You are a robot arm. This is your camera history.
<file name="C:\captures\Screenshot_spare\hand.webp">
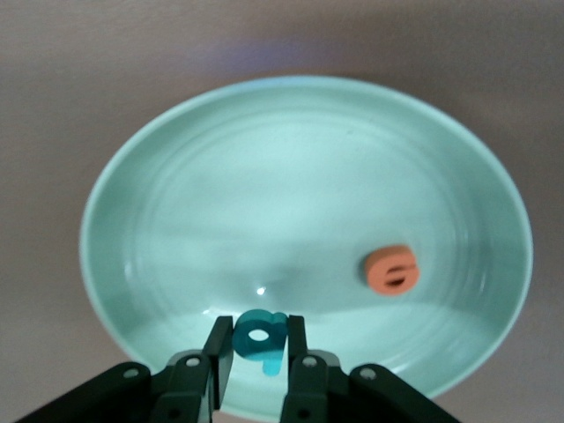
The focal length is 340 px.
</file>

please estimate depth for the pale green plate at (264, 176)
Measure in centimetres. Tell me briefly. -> About 15.1 centimetres.
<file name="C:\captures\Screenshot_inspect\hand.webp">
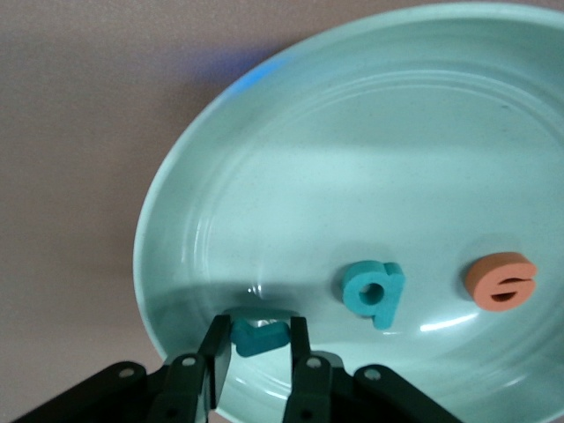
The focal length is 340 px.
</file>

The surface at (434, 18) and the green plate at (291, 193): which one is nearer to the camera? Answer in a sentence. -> The surface at (434, 18) is in front.
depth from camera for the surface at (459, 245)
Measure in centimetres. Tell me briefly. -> Somewhere near 13.9 centimetres.
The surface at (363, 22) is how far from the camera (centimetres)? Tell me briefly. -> 7.9 centimetres, roughly.
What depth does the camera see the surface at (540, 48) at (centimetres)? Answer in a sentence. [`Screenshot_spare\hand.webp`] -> Its depth is about 12.3 centimetres.
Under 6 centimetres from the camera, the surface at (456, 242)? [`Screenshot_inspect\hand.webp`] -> No.
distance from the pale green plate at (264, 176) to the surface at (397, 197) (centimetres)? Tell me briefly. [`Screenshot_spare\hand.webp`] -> Estimated: 5.9 centimetres.
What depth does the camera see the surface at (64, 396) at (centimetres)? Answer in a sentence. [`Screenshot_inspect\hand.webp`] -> Its depth is about 10.0 centimetres.
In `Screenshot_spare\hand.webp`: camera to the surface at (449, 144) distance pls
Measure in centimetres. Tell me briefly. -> About 12.5 centimetres.
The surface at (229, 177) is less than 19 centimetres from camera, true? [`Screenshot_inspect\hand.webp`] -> Yes.
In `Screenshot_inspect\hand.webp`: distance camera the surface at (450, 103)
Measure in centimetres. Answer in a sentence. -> I'd estimate 11.2 centimetres.
